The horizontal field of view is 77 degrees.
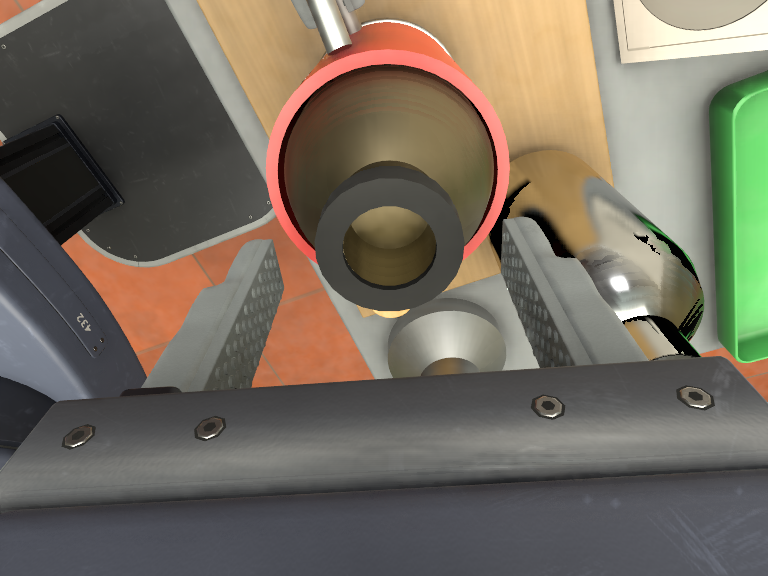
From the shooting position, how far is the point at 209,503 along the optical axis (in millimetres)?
62

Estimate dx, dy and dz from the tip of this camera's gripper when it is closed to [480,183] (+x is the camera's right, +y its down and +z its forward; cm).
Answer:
(3.9, -3.2, 3.7)

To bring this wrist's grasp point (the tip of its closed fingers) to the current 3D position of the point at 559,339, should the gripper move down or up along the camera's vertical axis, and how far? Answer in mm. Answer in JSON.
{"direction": "down", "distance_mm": 23}

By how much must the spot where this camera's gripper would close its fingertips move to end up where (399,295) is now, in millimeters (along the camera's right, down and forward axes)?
(4, 14, 10)

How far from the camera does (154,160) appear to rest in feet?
2.941

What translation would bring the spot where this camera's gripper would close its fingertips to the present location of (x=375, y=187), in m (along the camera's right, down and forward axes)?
(-0.004, -0.020, -0.012)

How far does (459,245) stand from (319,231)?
4.7 cm

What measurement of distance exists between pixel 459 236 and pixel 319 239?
47 millimetres

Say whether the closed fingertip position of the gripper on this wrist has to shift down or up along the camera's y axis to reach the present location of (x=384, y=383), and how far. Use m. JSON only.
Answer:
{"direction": "down", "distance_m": 0.027}

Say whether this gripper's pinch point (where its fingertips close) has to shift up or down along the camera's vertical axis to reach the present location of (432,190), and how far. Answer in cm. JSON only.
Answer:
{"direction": "up", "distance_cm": 2.0}

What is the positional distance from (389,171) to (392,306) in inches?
1.93

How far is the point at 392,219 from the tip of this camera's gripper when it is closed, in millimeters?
33

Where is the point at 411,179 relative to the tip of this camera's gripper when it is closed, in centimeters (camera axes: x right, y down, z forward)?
(0.7, -2.3, -1.2)

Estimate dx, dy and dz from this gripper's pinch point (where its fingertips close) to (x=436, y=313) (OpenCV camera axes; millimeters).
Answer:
(48, 36, 292)

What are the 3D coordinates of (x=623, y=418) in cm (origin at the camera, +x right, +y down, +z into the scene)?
(3.3, 1.8, 6.7)

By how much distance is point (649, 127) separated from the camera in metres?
0.385

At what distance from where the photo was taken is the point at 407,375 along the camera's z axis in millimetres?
472

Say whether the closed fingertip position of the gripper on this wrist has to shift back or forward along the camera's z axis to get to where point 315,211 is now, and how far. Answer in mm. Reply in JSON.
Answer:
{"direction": "forward", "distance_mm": 36}

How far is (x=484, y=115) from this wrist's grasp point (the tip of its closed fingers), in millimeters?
83

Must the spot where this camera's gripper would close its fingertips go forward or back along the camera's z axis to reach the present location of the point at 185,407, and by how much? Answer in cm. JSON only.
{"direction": "back", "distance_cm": 8.7}
